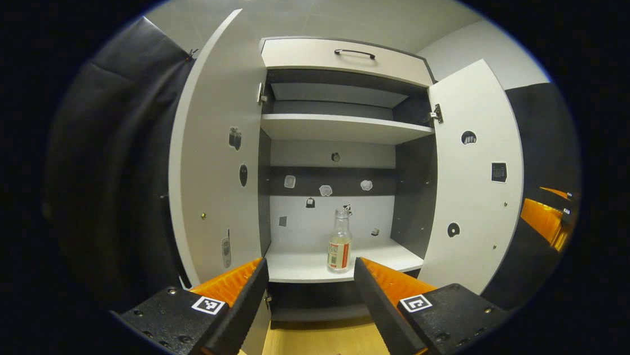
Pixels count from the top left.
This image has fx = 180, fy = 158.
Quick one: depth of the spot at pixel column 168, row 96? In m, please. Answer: I'd say 0.497 m.
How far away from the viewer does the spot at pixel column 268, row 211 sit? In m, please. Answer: 0.600 m from the camera.
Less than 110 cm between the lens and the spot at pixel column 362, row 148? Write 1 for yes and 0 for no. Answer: 1
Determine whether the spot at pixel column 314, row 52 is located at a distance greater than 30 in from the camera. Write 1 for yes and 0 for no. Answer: 0
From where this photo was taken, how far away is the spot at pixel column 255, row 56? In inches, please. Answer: The spot at pixel column 255, row 56 sits about 10.9 in away.
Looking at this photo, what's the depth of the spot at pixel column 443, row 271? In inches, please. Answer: Maybe 11.9 in.
